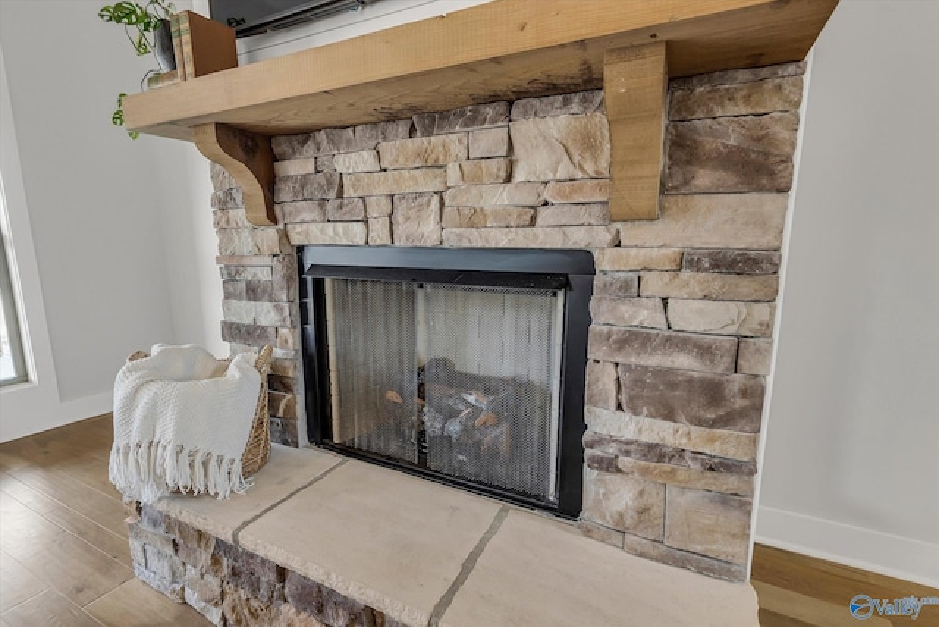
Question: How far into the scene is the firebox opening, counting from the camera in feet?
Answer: 6

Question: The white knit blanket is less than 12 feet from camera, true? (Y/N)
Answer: Y

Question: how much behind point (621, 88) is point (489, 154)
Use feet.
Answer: 1

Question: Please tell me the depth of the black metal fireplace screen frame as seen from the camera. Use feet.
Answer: 5

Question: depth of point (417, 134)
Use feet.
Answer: 5

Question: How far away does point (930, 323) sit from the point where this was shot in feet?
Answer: 5

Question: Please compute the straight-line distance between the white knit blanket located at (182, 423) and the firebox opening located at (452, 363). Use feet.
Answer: 3

